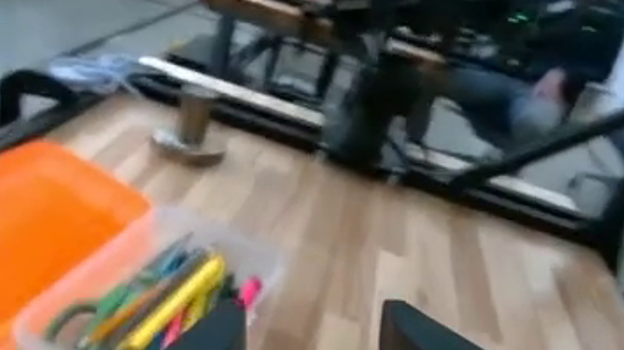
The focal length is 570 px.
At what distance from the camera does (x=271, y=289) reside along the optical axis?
0.512 metres

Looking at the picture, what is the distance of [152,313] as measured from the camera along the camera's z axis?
408mm

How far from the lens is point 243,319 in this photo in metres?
0.095

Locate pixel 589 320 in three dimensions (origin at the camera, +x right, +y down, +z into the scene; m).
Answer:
(0.309, 0.164, 0.643)

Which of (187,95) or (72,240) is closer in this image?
(72,240)

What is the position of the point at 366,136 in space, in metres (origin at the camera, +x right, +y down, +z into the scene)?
(0.074, -0.052, 0.812)

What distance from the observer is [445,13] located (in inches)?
23.67

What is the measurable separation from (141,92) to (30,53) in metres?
2.774

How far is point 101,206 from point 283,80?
106.77 inches

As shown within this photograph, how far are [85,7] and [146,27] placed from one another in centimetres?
50.2

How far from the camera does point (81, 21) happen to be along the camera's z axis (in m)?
3.966

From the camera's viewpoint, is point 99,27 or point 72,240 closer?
point 72,240

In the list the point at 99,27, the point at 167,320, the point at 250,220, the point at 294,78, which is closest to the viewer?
the point at 167,320

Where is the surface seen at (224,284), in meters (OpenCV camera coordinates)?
(-0.076, 0.094, 0.481)

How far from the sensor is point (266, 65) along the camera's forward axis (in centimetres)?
290.7

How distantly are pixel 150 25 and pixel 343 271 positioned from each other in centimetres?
416.1

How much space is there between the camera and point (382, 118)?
0.806 metres

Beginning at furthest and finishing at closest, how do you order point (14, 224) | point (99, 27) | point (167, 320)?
point (99, 27) > point (14, 224) > point (167, 320)

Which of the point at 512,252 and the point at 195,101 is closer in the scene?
the point at 195,101

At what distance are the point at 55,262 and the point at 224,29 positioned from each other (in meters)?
1.513

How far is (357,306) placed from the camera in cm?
53.6

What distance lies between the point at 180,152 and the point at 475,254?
14.97 inches

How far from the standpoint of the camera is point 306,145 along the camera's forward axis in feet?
2.748
